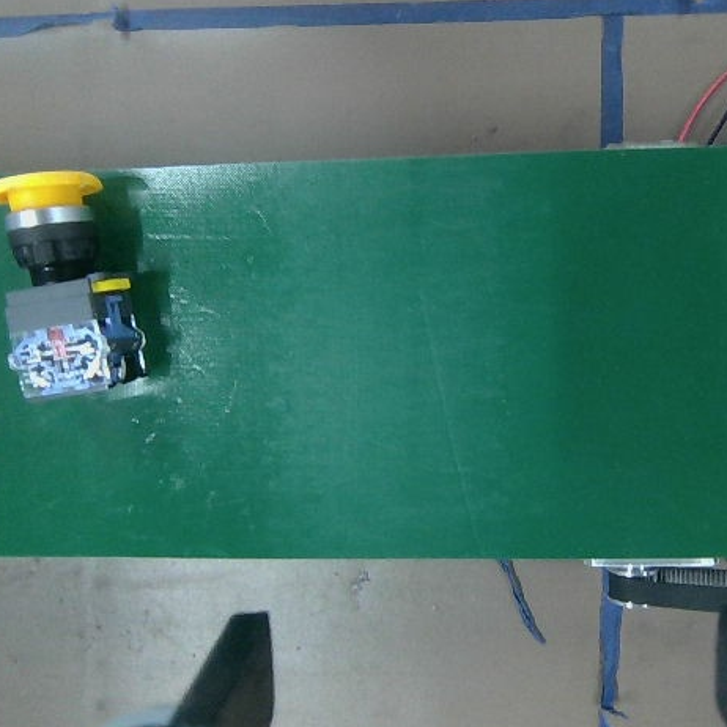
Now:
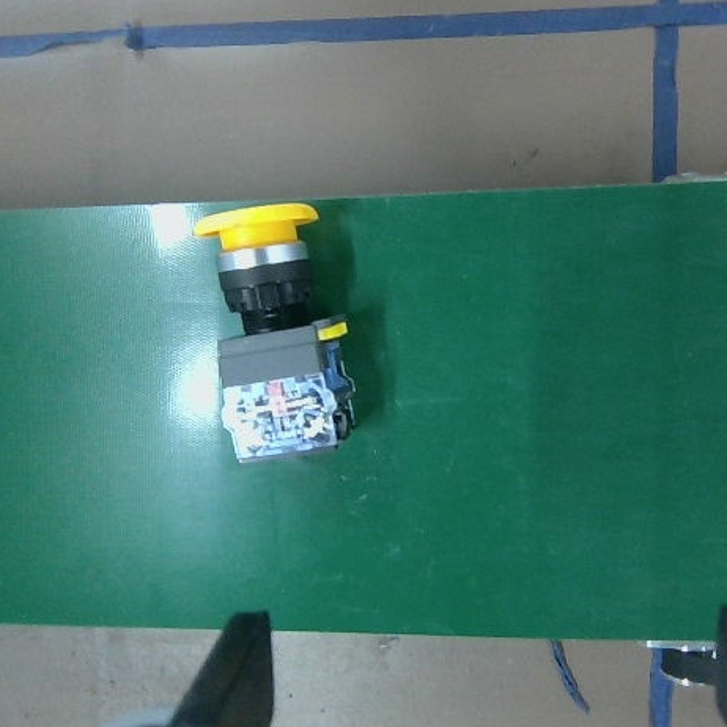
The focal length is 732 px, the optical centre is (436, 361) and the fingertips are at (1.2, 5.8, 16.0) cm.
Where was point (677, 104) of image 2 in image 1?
[623, 85]
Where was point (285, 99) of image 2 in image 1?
[263, 78]
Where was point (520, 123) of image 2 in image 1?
[480, 102]
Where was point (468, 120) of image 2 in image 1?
[432, 98]
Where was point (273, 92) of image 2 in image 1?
[251, 71]
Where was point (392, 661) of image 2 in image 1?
[364, 601]
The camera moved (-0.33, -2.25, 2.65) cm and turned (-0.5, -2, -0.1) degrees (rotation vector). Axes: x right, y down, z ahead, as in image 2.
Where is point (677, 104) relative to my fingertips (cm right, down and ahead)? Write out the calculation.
Same point in image 1: (623, 85)
Lens distortion: small
With the camera's turn undone = (623, 85) rotated by (0.5, 2, 0.1) degrees = (652, 75)
Disparity in y = 75 - 104 = -29 px
Pixels from centre = 75 - 361 = -286 px
Depth = (focal length × move down - pixels from centre × move ahead) / disparity = (732 × (-2.25) - (-286) × 2.65) / (-29) = (-1647 - (-757.9)) / (-29) = -889.1 / (-29) = 30.7 cm
Right of the camera = (x - centre x) × depth / focal length = (677 - 436) × 30.7 / 732 = 10.1 cm
Down from the camera = (y - centre y) × depth / focal length = (104 - 361) × 30.7 / 732 = -10.8 cm
From the fingertips = (right, down, depth) - fingertips = (10.1, -10.8, 30.7) - (1.2, 5.8, 16.0) = (8.9, -16.6, 14.7) cm
Would the fingertips close on that exact spot? no
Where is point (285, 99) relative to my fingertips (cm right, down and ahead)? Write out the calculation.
Same point in image 1: (263, 78)
Lens distortion: small, but the shift is too small to rely on once the turn is undone
Estimated depth ≈ 32.8 cm
Right of the camera = (x - centre x) × depth / focal length = (285 - 436) × 32.8 / 732 = -6.8 cm
Down from the camera = (y - centre y) × depth / focal length = (99 - 361) × 32.8 / 732 = -11.7 cm
From the fingertips = (right, down, depth) - fingertips = (-6.8, -11.7, 32.8) - (1.2, 5.8, 16.0) = (-8.0, -17.5, 16.8) cm
Would the fingertips close on that exact spot? no
